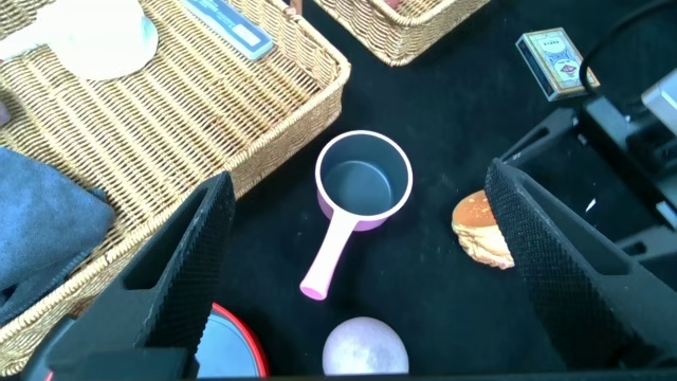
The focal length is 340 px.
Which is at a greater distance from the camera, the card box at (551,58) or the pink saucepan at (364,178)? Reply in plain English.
Of the pair the card box at (551,58) and the pink saucepan at (364,178), the one farther out is the card box.
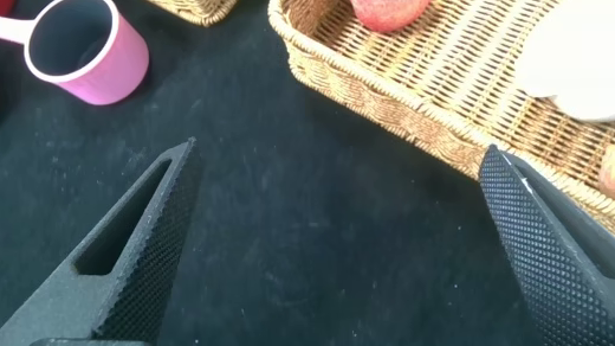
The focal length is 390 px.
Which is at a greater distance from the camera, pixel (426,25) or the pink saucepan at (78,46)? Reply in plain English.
Of the pair pixel (426,25) and the pink saucepan at (78,46), the one farther out is the pink saucepan at (78,46).
